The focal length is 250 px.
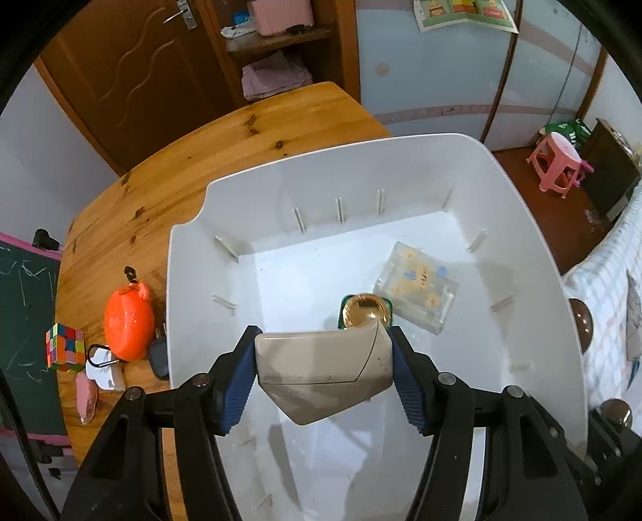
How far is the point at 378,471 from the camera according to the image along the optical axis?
5.60 inches

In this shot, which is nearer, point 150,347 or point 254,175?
point 254,175

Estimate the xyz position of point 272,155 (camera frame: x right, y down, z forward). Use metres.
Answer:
(-0.063, -0.145, 0.288)

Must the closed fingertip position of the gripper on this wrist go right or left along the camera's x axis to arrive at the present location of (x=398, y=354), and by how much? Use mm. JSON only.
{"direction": "right", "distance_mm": 31}

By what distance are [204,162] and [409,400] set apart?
36.7 centimetres

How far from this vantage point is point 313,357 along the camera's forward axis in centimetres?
9.5

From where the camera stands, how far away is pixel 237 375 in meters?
0.077

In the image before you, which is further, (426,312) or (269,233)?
(269,233)

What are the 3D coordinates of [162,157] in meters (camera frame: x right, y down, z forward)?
(-0.281, -0.196, 0.338)

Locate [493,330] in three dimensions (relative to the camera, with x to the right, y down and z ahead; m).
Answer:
(0.149, 0.054, 0.172)

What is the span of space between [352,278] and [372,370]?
12.0 centimetres

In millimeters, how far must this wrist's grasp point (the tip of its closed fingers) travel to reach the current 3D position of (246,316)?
100

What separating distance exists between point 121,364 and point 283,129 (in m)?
0.376

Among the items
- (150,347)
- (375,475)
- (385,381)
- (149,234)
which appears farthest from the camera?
(149,234)

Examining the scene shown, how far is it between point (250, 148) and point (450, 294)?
11.73 inches

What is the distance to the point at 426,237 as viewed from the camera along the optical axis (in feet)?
0.704

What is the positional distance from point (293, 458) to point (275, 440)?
2.1 cm

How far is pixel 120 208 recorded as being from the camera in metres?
0.307

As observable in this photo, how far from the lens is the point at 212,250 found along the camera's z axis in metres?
0.196

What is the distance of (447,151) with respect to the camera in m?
0.165

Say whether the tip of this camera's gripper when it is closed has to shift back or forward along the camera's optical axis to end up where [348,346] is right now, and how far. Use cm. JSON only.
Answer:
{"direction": "back", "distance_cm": 3.4}

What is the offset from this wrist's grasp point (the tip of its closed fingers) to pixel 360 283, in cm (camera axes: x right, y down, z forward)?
(3.3, -2.2, 7.6)

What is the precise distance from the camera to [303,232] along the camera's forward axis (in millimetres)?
226

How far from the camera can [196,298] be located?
15.6 cm

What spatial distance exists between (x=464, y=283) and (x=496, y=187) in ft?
0.289

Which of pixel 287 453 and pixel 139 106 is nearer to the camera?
pixel 287 453

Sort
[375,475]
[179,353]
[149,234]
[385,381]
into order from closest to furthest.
1. [385,381]
2. [179,353]
3. [375,475]
4. [149,234]
